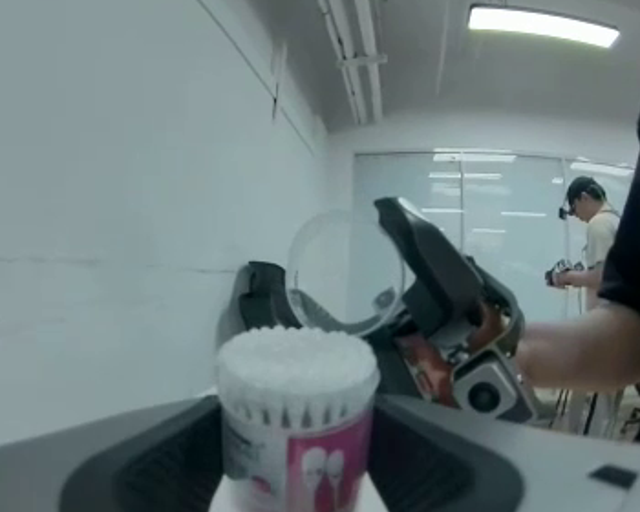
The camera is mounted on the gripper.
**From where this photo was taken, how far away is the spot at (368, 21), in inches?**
59.1 in

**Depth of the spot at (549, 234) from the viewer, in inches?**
90.0 in

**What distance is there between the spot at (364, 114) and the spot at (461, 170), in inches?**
43.9 in

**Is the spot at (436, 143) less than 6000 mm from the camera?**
yes

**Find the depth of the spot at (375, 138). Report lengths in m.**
2.723 m

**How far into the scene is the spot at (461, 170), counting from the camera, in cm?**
252.9 cm

